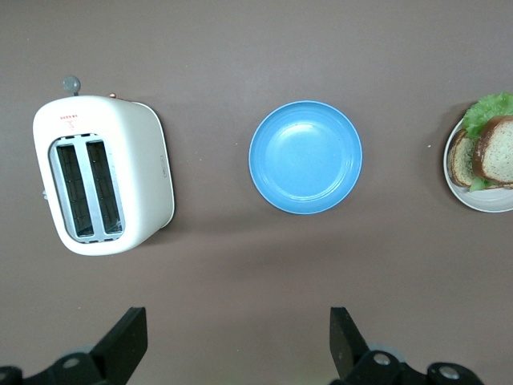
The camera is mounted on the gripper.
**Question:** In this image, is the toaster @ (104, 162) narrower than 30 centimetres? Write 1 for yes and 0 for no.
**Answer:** 1

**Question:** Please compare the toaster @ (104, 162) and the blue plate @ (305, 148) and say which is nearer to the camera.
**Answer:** the toaster

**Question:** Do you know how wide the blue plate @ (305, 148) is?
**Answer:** 19.7 centimetres wide.

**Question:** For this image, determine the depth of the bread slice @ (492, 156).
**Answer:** 49.3 centimetres or so.

